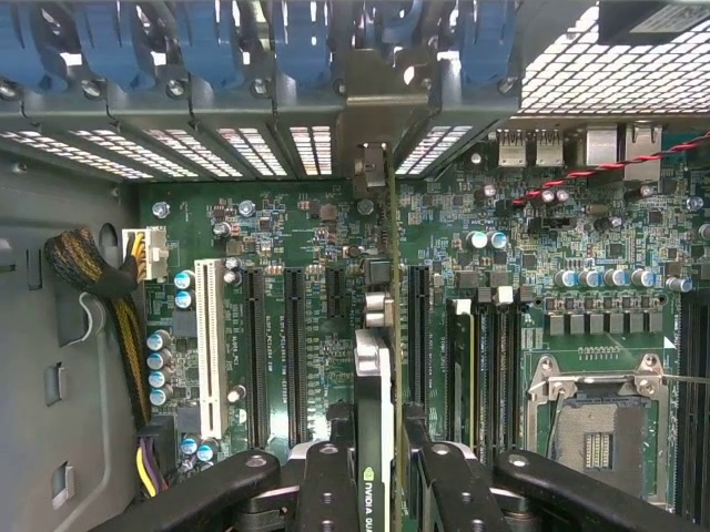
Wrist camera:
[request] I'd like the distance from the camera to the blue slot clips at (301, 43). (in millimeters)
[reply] 94 millimeters.
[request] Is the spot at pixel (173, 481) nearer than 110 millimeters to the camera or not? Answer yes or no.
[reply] No.
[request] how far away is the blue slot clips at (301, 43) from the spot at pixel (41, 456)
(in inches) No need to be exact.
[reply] 6 inches.
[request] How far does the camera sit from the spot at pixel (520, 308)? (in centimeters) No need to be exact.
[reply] 21 centimeters.
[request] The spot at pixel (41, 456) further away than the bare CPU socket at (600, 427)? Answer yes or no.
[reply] No.
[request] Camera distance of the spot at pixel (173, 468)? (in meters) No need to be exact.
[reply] 0.21 meters.
